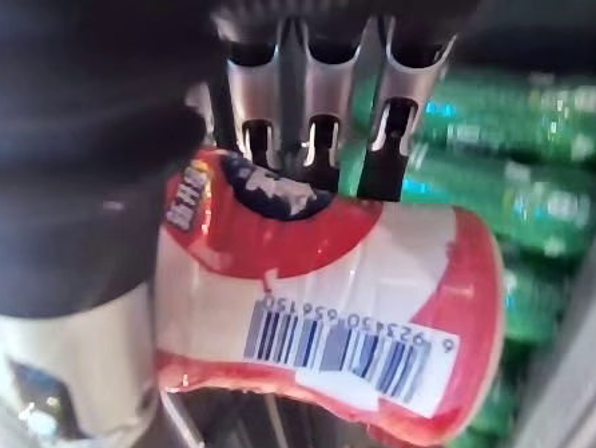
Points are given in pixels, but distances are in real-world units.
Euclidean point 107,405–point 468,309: 3.1 in
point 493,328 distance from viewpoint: 3.7 in
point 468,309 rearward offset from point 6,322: 1.2 in
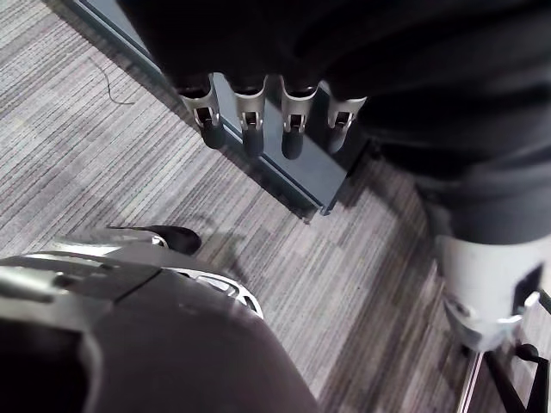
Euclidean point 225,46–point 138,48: 18.8 in
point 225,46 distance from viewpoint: 2.7 in
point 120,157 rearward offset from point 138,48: 3.2 in
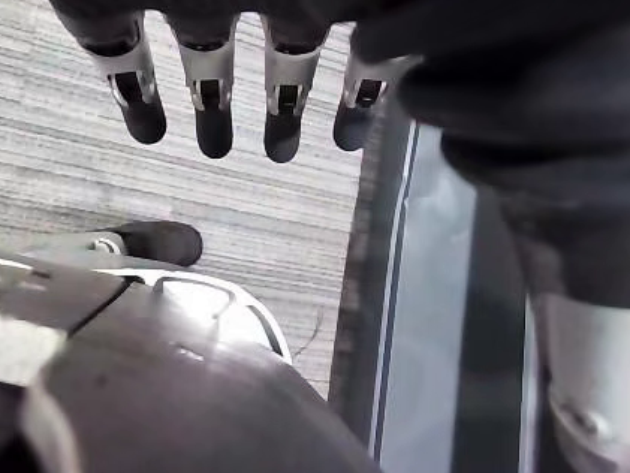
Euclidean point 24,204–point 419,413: 19.9 in
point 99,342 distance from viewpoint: 4.0 in
